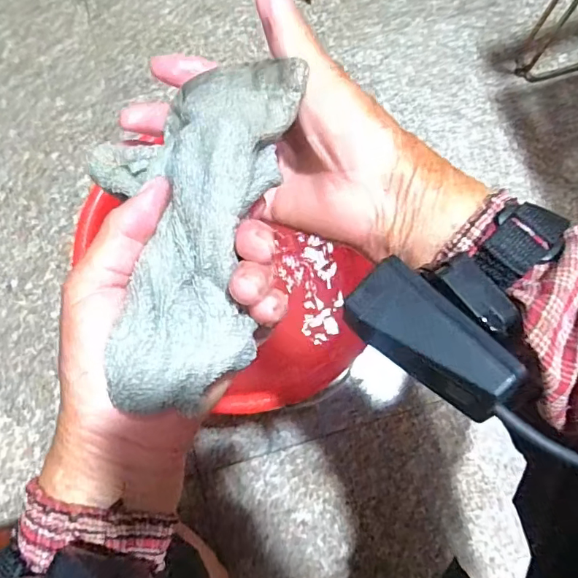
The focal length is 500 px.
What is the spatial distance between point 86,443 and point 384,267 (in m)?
0.140

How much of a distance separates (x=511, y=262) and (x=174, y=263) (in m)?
0.138

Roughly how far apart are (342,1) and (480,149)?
351mm

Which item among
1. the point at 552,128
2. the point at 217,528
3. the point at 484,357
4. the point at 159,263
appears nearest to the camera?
the point at 484,357

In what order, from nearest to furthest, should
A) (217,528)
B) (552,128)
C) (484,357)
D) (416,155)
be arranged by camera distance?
(484,357) → (416,155) → (217,528) → (552,128)

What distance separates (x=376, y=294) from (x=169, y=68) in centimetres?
16.6

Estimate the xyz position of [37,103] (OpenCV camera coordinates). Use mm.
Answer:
(-416, -306, 825)

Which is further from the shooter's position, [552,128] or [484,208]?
[552,128]

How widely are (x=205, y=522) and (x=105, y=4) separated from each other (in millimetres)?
855

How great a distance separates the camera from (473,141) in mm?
805

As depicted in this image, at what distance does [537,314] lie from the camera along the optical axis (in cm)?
18.6

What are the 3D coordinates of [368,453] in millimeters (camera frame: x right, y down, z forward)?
(111, 230, 697)

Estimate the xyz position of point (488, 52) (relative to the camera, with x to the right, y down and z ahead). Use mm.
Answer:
(337, -400, 841)

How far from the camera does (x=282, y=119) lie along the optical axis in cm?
22.4

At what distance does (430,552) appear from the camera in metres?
0.672

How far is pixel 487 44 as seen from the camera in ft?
2.772

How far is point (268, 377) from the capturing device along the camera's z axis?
450 millimetres

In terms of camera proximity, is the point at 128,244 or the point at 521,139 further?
the point at 521,139

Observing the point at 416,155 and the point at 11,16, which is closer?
the point at 416,155

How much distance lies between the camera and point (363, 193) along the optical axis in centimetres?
23.0

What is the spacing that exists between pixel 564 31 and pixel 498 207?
2.603 ft

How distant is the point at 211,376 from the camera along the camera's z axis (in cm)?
17.7

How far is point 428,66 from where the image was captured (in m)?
0.827
